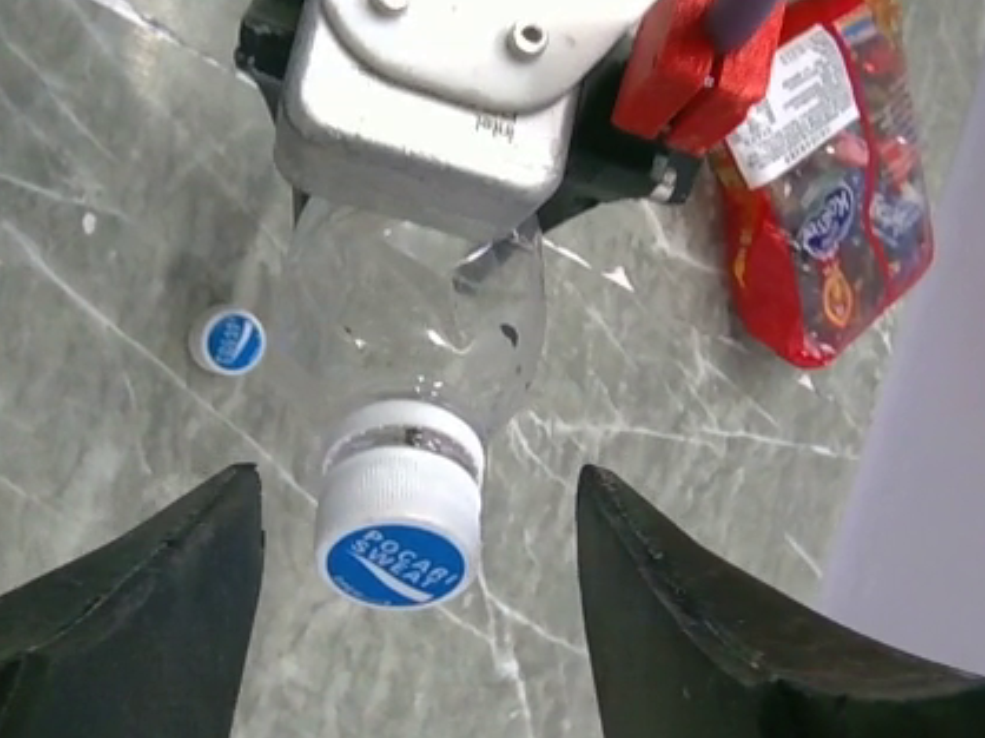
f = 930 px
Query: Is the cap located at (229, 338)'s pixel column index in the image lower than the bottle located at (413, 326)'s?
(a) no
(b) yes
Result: (b) yes
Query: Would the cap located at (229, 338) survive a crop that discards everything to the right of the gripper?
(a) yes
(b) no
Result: (a) yes
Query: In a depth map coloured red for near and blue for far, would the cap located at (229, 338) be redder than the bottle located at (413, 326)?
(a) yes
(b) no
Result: (b) no
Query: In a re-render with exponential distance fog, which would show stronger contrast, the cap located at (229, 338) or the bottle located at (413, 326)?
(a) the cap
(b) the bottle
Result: (b) the bottle
